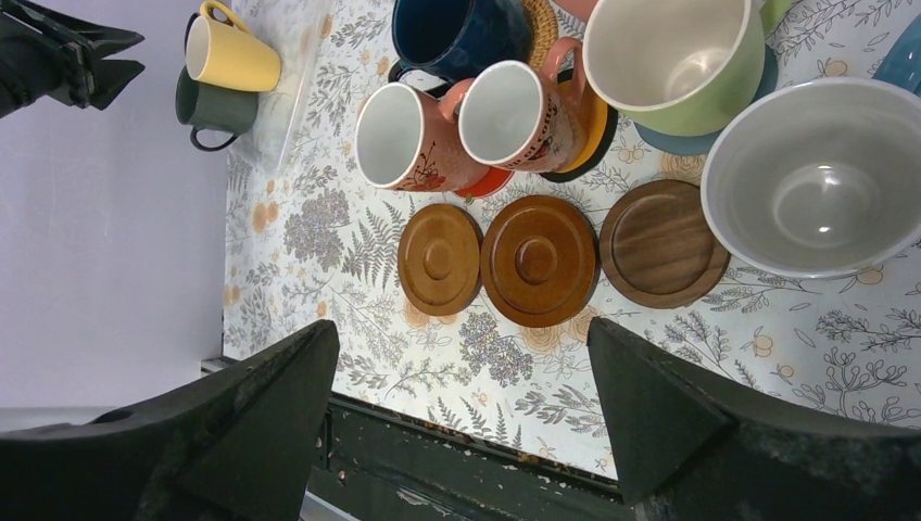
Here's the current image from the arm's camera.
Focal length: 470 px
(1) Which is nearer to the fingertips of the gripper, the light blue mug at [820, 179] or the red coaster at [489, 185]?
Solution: The light blue mug.
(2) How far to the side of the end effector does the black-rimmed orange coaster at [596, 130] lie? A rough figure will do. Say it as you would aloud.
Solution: Right by ten centimetres.
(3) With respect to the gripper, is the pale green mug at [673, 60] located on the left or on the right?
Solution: Right.
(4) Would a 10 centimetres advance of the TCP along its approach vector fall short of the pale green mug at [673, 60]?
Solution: Yes.
